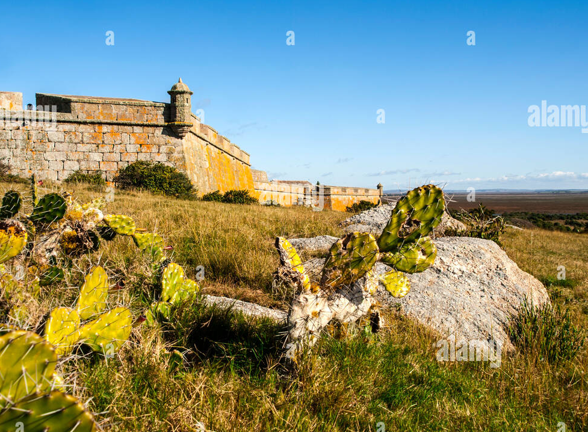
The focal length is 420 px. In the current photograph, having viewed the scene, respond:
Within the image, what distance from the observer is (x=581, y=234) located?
19169 mm

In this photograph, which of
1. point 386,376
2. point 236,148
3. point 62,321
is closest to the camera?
point 62,321

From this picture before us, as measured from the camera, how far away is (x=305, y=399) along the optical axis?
90.0 inches

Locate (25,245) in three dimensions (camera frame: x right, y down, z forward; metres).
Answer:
(-1.96, 0.22, 3.04)

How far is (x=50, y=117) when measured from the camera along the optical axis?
15.7 meters

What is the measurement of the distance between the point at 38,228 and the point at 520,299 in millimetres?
5394

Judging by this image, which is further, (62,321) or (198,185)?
(198,185)

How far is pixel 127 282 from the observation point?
3.51m

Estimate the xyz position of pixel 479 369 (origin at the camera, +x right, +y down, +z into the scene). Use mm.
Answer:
(1472, 1213, 3317)

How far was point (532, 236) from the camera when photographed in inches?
575

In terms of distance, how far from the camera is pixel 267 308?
415cm

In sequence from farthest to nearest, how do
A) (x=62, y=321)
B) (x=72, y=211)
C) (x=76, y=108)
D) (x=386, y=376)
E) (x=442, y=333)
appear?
(x=76, y=108)
(x=442, y=333)
(x=72, y=211)
(x=386, y=376)
(x=62, y=321)

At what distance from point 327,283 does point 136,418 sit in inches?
56.8

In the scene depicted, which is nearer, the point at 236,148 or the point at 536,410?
the point at 536,410

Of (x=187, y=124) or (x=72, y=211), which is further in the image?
(x=187, y=124)

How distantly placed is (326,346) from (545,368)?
2035mm

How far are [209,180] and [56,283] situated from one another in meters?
16.7

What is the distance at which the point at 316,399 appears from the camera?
2307 mm

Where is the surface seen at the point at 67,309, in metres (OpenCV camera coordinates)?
(-1.25, 0.51, 2.29)

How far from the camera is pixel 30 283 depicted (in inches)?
106

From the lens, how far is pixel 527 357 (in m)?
3.62

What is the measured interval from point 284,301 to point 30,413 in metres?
2.75

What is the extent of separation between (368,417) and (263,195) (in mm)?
24098
